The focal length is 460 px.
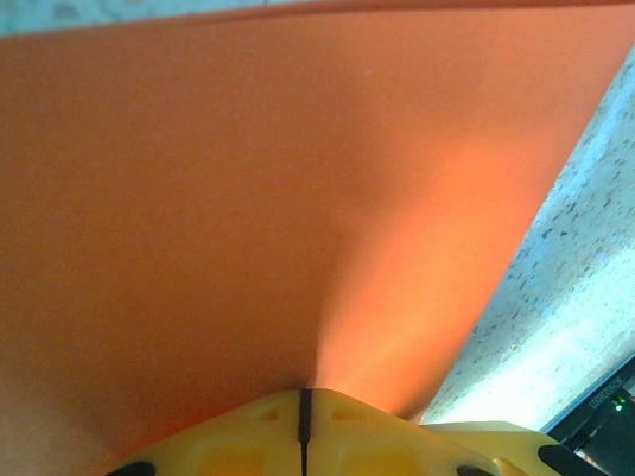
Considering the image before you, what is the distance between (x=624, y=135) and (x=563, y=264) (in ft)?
0.15

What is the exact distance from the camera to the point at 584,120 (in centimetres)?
9.6

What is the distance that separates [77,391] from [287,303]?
0.03m

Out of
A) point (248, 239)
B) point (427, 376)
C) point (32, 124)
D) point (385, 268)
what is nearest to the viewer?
point (32, 124)

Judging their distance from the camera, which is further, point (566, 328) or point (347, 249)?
point (566, 328)

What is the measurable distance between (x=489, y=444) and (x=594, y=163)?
75 millimetres

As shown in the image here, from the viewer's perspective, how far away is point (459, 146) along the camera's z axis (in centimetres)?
7.5

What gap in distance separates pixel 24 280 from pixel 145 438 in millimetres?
38

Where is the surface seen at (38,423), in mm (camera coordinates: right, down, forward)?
(-36, 24, 57)

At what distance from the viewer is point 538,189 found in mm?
100

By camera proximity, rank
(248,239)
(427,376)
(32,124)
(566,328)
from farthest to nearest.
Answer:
(566,328), (427,376), (248,239), (32,124)

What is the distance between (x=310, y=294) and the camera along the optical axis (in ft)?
0.24

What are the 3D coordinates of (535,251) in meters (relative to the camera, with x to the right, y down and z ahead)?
(0.059, 0.004, 0.127)

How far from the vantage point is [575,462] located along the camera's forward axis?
110 millimetres

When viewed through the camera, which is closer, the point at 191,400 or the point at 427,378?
the point at 191,400

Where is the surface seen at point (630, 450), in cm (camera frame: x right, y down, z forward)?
(25.3, 17.2, 37.8)

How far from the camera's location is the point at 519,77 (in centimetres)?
7.4

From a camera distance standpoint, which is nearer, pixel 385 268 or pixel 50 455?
pixel 50 455

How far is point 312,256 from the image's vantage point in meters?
0.07

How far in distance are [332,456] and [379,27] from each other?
2.21 inches

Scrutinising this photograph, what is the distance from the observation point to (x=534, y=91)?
0.08 meters

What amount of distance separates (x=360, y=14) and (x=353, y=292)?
0.05m

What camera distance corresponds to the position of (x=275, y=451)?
6.5 centimetres
